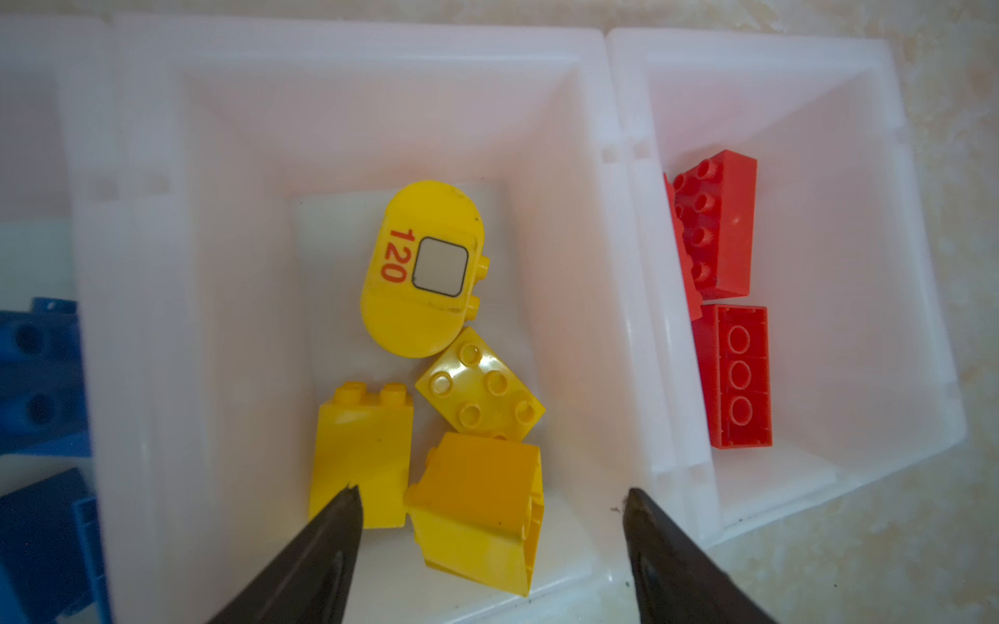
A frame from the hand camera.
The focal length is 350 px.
Ignoring sideways offset, the yellow brick seen at (476, 393) is ahead of the fingertips along the gripper's pointing direction by 0.05 m.
The yellow cube lego seen at (476, 499) has a depth from the camera of 0.11 m.
